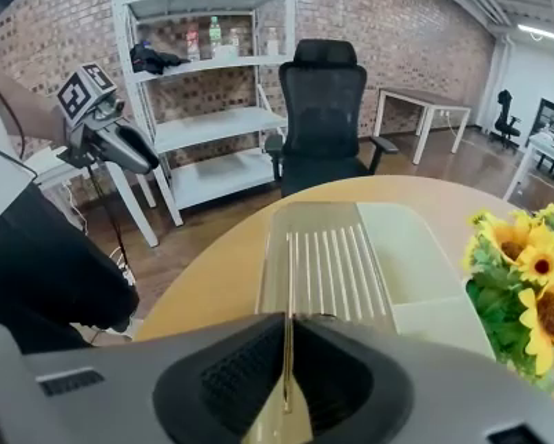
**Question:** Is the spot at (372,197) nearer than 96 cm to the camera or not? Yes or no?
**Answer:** Yes.

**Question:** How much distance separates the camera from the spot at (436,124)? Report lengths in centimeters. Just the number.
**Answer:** 303.7

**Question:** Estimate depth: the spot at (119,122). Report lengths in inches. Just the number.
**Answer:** 11.1

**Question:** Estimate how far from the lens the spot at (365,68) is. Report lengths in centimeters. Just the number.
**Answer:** 195.3

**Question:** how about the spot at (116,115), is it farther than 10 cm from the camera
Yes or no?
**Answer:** Yes.

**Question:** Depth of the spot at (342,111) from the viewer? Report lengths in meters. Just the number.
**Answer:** 1.086

